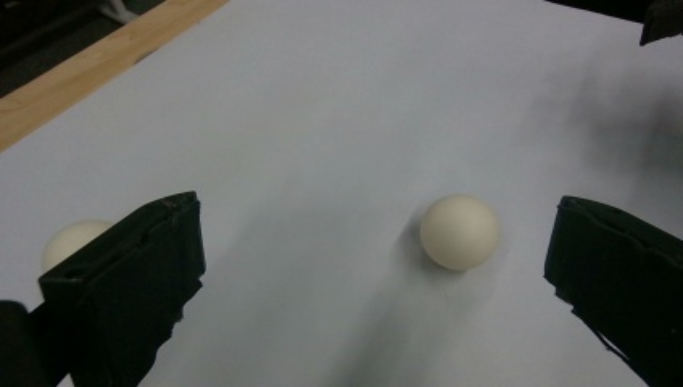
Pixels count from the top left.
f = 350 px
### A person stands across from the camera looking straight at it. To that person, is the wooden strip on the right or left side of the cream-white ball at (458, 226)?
right

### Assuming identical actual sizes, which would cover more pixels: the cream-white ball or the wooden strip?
the cream-white ball

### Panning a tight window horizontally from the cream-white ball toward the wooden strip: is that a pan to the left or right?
left

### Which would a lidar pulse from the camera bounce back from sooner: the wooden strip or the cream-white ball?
the cream-white ball

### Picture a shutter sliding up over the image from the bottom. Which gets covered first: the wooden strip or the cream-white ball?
the cream-white ball

